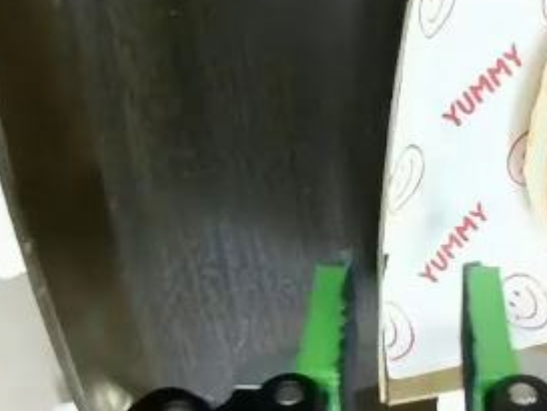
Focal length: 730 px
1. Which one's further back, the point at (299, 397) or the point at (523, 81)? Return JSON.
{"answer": "point at (523, 81)"}
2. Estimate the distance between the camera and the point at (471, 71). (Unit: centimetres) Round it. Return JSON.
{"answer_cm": 15}
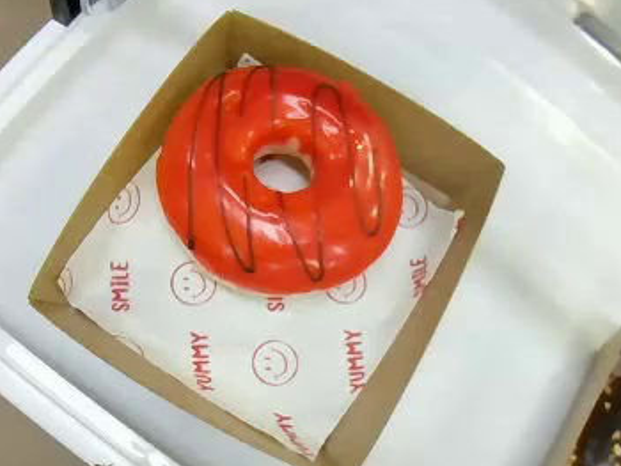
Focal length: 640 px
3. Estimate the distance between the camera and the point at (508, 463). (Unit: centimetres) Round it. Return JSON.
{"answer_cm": 25}
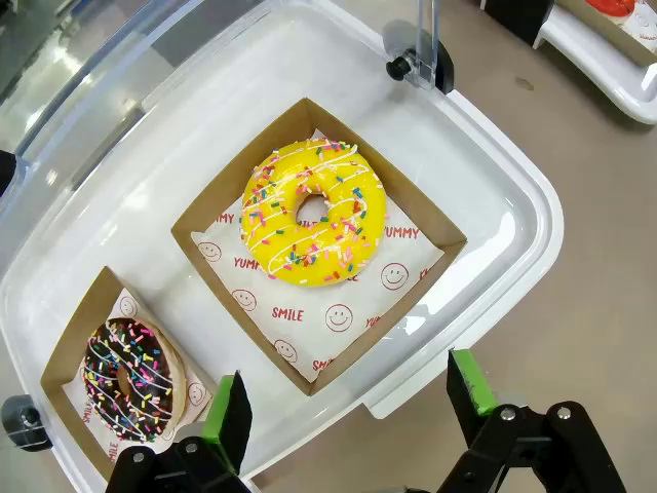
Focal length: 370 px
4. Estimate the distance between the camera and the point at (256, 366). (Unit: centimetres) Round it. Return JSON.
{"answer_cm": 24}
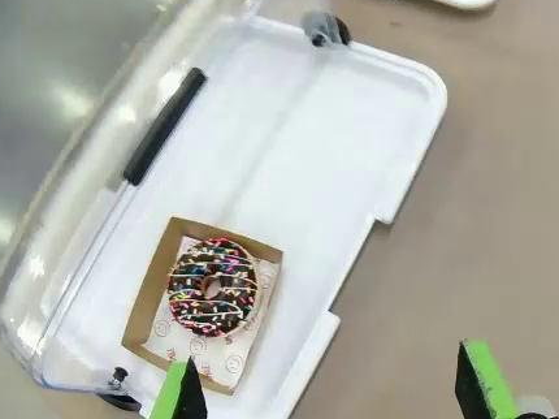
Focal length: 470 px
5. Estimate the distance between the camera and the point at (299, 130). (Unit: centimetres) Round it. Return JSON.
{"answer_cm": 51}
